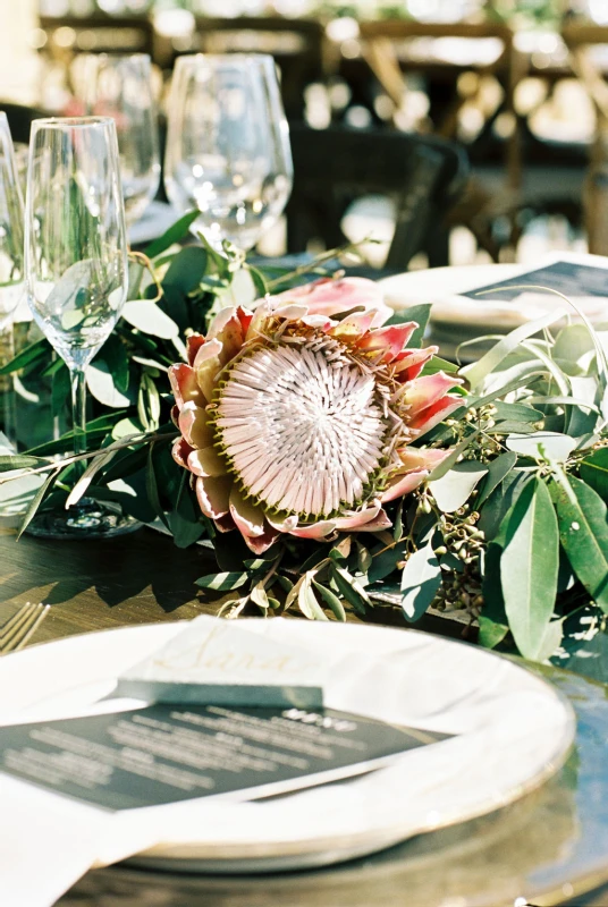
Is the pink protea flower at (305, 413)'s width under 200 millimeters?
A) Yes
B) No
A

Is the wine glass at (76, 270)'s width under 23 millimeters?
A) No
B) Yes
A

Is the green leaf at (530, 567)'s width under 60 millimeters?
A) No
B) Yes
B

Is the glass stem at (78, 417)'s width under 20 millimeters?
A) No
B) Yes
B

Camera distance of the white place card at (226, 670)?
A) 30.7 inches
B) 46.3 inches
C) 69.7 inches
A

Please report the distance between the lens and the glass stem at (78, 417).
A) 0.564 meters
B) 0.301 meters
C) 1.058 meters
C

